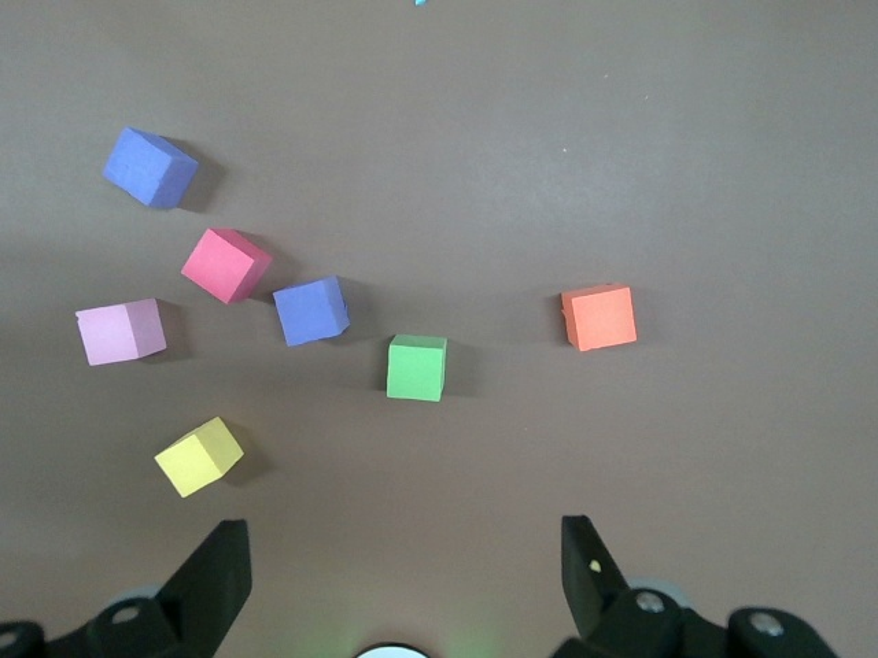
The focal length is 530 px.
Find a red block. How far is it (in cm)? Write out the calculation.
Position in the image: (598, 314)
Edge pixels: (566, 322), (633, 310)
Apparent span = √((633 - 566)² + (322 - 310)²) = 68 px
True span ≈ 7.0 cm
Distance = focal length × true span / apparent span = 530 × 7.0 / 68 = 54.6 cm
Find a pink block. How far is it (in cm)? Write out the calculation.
Position in the image: (227, 263)
Edge pixels: (196, 244), (255, 284)
Apparent span = √((255 - 196)² + (284 - 244)²) = 71 px
True span ≈ 7.4 cm
Distance = focal length × true span / apparent span = 530 × 7.4 / 71 = 55.2 cm
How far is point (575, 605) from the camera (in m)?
0.132
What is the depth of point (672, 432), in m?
0.636
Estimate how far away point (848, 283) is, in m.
0.594
